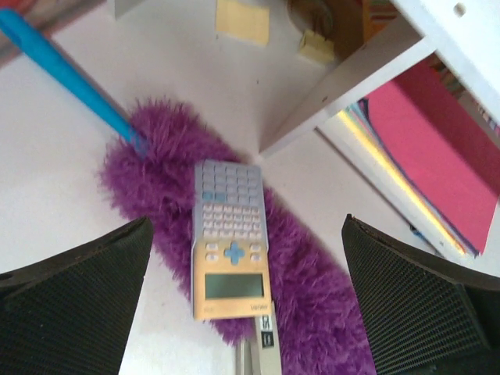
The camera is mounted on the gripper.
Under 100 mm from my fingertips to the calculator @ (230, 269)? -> No.
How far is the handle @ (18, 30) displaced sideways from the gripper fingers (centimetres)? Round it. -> I'd say 22 cm left.
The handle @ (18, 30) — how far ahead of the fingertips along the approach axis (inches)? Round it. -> I'd say 9 in.
